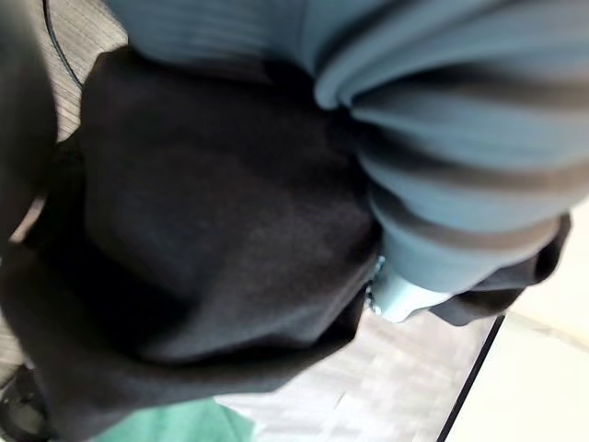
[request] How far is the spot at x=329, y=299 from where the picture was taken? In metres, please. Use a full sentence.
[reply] The z-distance from the camera to the spot at x=329, y=299 is 0.104 m.
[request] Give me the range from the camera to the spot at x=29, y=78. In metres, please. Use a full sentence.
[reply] From the viewpoint of this photo, the spot at x=29, y=78 is 0.127 m away.
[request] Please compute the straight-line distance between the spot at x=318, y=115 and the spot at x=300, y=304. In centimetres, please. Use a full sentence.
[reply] The direct distance between the spot at x=318, y=115 and the spot at x=300, y=304 works out to 6.6 cm.
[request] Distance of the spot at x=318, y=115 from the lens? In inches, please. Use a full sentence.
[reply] The spot at x=318, y=115 has a depth from the camera of 3.7 in.
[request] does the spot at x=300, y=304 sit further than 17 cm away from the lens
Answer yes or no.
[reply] No
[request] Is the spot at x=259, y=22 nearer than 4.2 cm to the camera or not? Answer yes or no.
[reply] No
